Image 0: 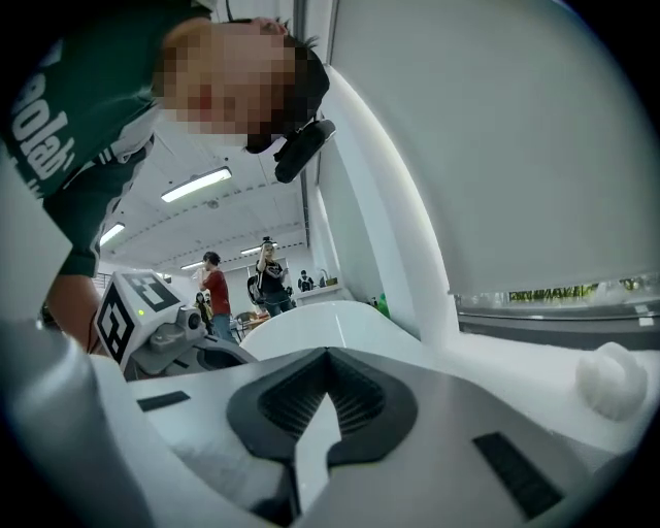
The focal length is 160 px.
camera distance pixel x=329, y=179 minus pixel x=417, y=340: 1.344 metres.
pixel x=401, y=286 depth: 0.518 metres.
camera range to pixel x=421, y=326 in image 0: 0.458 metres.
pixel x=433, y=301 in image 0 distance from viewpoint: 0.478 metres.
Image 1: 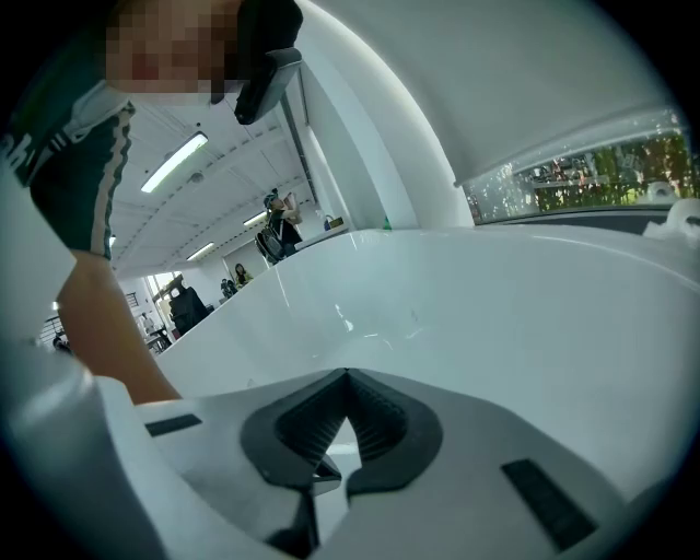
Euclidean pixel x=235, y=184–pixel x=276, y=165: 0.903 metres.
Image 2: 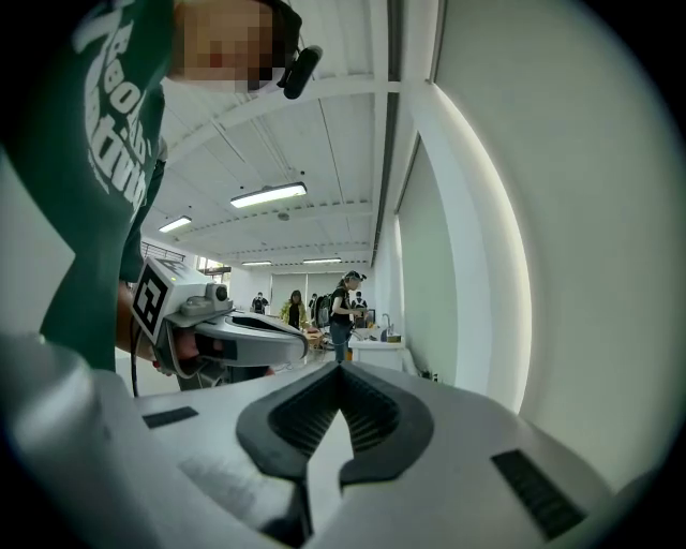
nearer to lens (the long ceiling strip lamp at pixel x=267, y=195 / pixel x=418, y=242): Pixel x=418, y=242.
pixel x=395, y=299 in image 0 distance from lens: 0.575 metres.
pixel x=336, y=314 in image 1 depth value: 0.797 metres.
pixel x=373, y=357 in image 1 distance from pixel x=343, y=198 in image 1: 1.807 metres.
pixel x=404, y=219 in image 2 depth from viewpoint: 1.849 metres.
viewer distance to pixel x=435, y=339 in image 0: 0.458 metres.
